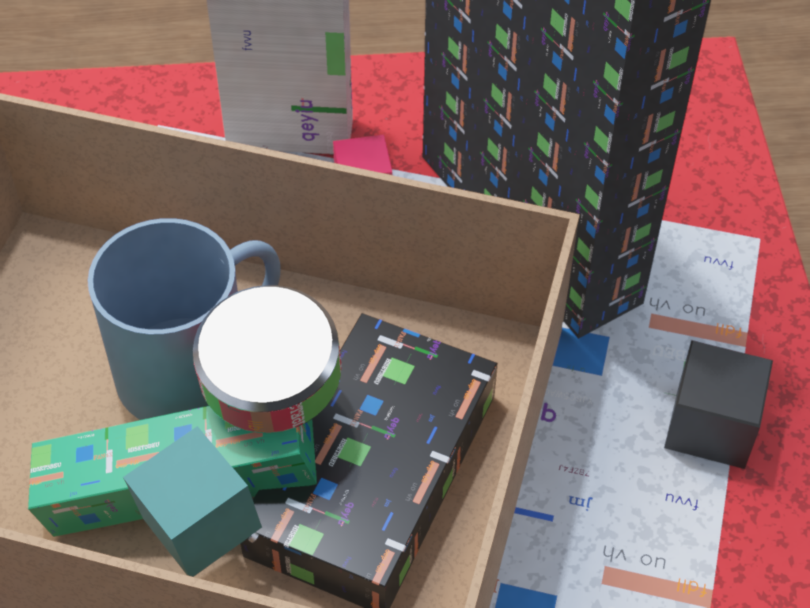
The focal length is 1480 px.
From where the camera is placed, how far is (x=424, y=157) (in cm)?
110.2

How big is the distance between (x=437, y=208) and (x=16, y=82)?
0.401 m

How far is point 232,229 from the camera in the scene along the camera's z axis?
3.337 feet

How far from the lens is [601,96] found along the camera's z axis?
838 millimetres

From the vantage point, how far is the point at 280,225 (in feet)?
3.278

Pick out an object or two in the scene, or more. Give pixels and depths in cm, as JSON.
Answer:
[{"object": "can", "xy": [267, 359], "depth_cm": 85.4}]

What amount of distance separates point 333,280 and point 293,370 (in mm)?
191

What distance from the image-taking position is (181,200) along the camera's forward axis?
39.66 inches

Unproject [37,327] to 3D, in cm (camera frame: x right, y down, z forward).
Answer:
(-24.9, 1.6, 100.8)

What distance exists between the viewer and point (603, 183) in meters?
0.880

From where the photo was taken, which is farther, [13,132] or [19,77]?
[19,77]

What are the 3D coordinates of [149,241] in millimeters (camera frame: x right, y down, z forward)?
(-162, -39, 939)

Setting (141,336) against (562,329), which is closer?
(141,336)

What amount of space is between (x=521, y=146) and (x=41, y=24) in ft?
4.594

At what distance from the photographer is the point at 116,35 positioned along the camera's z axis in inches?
85.23

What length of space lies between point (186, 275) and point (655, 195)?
30.6 centimetres

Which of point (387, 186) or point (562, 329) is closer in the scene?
point (387, 186)

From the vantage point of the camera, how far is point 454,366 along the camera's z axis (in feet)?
3.089
